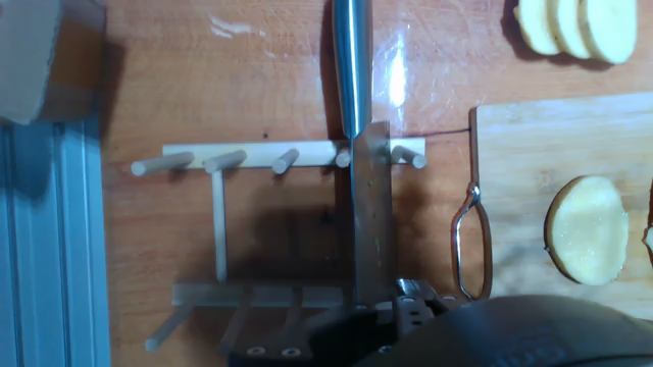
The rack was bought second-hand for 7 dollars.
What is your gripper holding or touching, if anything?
Possibly the knife, but it's hard to tell
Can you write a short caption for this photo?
A kitchen knife, a wooden peg rack and pale food slices on a wooden tabletop, seen from above.
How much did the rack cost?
The rack cost 7 dollars.
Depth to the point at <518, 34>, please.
It's 37.4 centimetres away.
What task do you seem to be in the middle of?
It looks like you are handling a kitchen knife at a wooden rack, perhaps to put it away or take it out.
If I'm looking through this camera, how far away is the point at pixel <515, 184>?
37.0 centimetres.
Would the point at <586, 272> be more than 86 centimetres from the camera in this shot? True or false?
false
